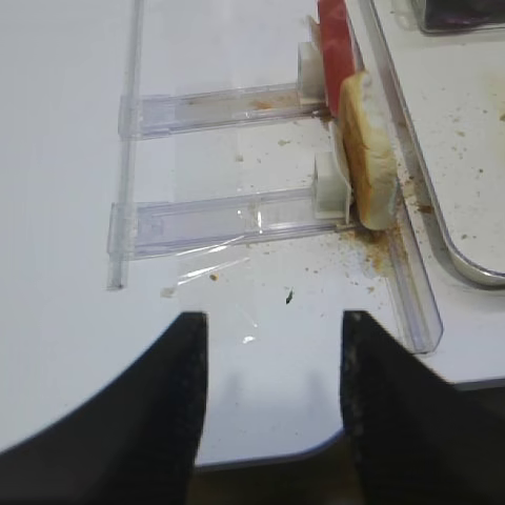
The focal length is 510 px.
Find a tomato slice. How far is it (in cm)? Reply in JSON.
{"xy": [336, 42], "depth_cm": 32.0}
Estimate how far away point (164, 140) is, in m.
0.374
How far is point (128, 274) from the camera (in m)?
0.315
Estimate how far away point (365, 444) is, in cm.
9.7
